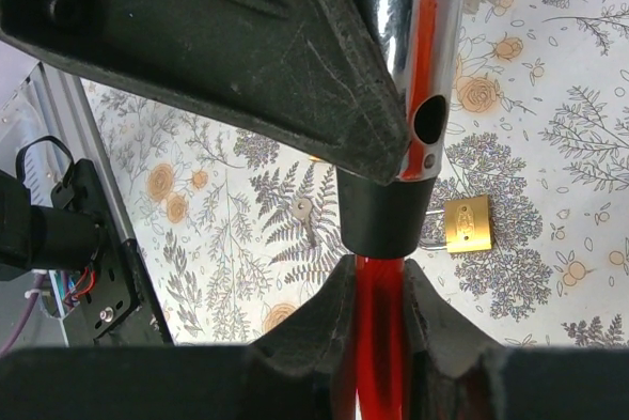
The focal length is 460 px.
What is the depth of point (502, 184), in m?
0.32
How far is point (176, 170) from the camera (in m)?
0.46
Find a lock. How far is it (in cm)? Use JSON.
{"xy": [465, 213], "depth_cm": 31.5}
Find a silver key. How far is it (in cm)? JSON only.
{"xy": [301, 207], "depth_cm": 38.9}
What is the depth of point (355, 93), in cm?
8.8
